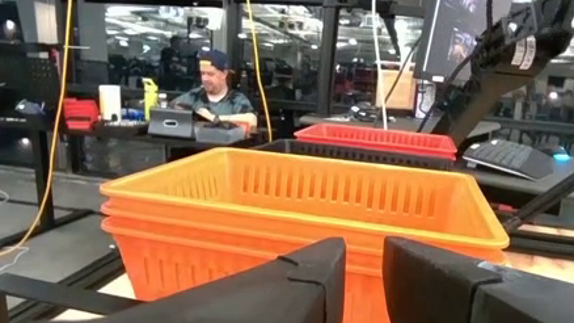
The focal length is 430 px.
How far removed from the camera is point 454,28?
3.361 ft

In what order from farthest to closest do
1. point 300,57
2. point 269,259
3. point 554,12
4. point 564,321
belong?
1. point 300,57
2. point 554,12
3. point 269,259
4. point 564,321

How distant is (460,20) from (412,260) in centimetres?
110.7

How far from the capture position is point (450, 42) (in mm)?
1020

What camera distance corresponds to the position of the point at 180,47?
294.8 centimetres

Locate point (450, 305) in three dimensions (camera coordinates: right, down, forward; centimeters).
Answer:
(2.6, 2.3, 6.5)

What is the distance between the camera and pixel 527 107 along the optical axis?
247.3 centimetres

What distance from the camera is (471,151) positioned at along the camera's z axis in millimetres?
1307

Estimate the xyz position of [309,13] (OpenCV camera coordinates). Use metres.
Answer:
(0.160, -0.970, 2.848)

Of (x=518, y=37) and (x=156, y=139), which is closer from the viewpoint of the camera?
(x=518, y=37)

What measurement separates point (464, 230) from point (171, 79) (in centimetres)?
298.3

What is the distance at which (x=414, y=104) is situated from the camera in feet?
4.029

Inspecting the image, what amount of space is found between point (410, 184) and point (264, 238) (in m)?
0.119

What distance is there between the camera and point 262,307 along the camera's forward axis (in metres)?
0.051

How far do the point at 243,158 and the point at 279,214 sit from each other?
127 millimetres

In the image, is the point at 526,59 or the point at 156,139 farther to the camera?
the point at 156,139

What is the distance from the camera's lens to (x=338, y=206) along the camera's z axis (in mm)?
260

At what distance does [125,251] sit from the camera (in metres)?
0.181

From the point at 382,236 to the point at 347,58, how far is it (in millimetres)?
2626

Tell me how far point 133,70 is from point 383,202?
307.4cm

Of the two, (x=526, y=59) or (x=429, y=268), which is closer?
(x=429, y=268)

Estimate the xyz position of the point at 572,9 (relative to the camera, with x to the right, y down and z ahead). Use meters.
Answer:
(0.279, -0.149, 0.396)

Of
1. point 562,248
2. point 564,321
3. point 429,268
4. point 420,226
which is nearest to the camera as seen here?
point 564,321
